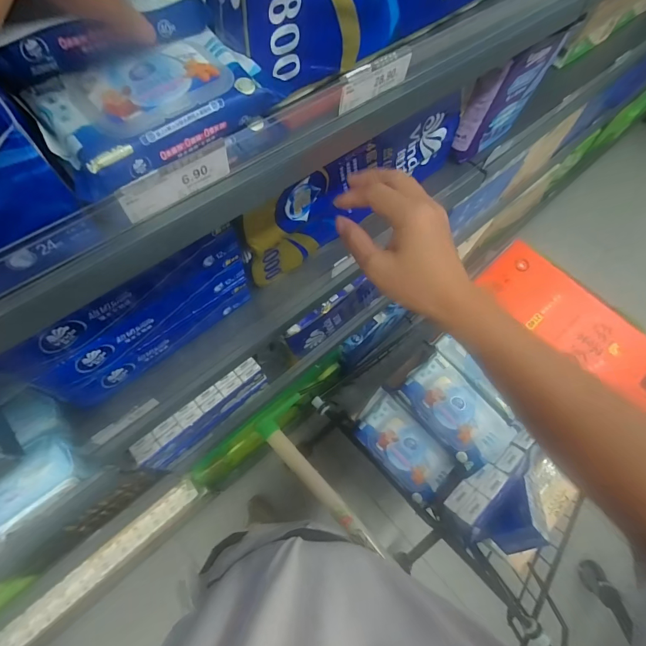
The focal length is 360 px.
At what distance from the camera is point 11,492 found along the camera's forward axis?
51.3 cm

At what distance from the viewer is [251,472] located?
128.6 centimetres

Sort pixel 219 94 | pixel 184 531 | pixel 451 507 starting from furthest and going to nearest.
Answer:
pixel 184 531 → pixel 451 507 → pixel 219 94

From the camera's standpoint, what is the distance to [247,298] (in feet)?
2.154

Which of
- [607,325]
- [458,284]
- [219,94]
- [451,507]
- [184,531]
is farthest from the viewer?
[184,531]

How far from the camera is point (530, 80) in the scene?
31.21 inches

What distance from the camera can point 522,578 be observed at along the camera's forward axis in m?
0.613

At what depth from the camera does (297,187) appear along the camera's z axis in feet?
1.775

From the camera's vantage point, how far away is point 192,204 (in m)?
0.337

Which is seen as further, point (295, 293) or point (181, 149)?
point (295, 293)

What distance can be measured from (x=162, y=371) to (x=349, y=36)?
0.550m

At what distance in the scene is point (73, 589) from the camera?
102.1 cm

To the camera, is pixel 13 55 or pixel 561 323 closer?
pixel 13 55

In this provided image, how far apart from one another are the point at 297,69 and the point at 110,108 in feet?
0.620

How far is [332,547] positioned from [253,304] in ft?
1.381

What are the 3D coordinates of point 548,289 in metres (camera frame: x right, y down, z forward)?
(0.394, -0.059, 0.625)

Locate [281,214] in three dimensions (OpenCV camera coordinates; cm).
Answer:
(-6.5, -17.0, 56.2)

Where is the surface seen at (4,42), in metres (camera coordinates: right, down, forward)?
(-0.229, -0.202, 0.259)

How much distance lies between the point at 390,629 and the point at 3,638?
125.9 centimetres

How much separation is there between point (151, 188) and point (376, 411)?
473 mm

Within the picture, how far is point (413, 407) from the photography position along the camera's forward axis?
58.2 cm

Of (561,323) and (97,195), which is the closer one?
(97,195)

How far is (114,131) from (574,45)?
1.453 metres
